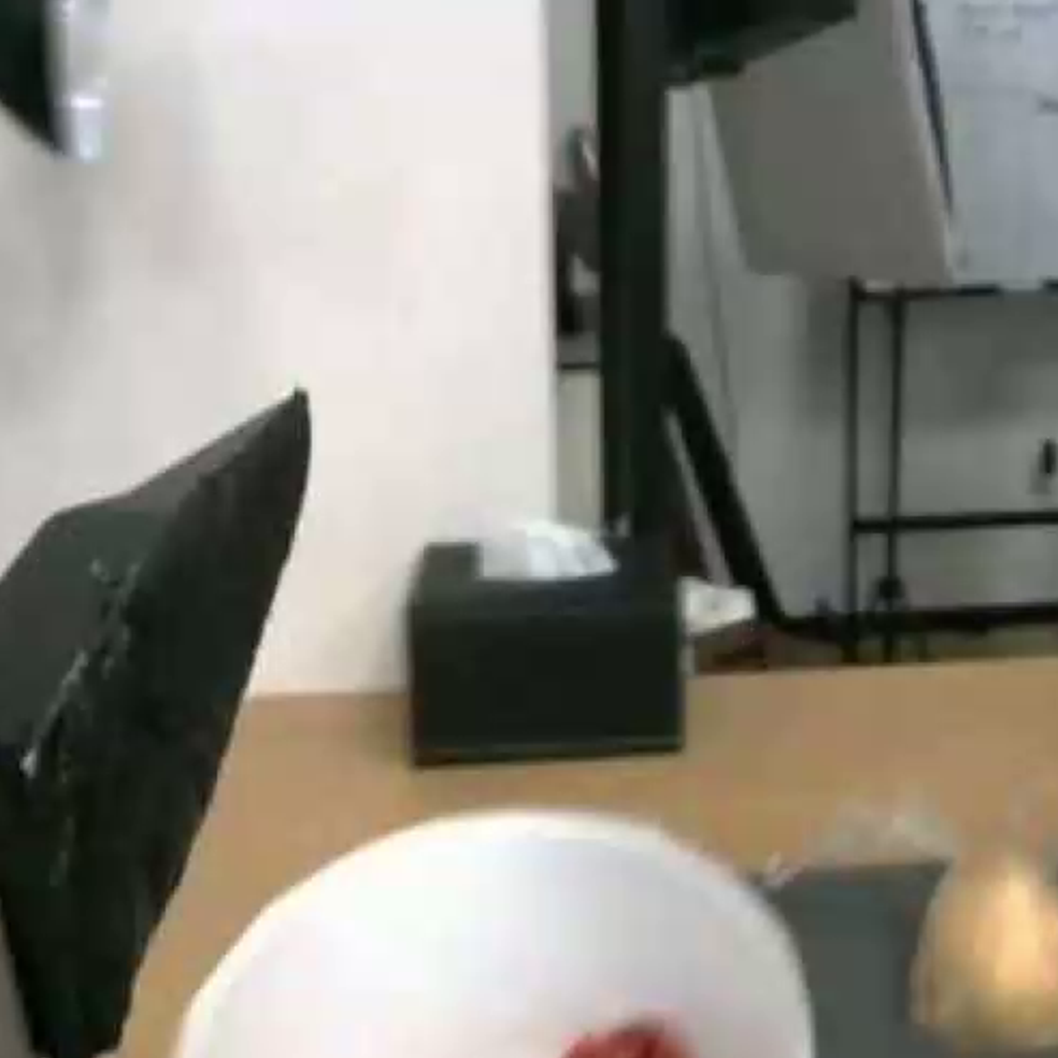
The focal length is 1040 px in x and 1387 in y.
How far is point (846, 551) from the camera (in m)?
2.772
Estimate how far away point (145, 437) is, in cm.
83.8
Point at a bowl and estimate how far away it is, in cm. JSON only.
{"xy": [456, 973], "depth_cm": 49.0}
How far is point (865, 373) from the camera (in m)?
2.869
